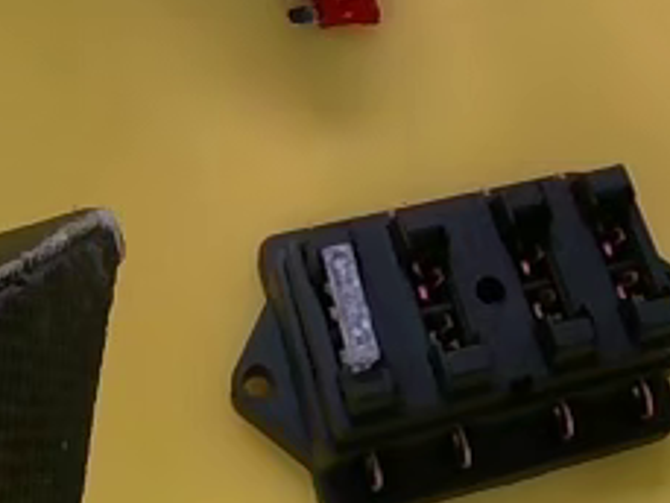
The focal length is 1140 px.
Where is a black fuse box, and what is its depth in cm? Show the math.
Pixel: (481, 340)
Edges: (427, 205), (490, 488)
Size in the image = √((490 - 427)² + (488 - 205)²) = 290 px
Actual size ≈ 4.7 cm
Distance = focal length × actual size / size in the image = 1140 × 4.7 / 290 = 18.5 cm
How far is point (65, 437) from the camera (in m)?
0.09
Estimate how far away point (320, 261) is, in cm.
18.4
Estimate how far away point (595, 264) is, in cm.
18.9
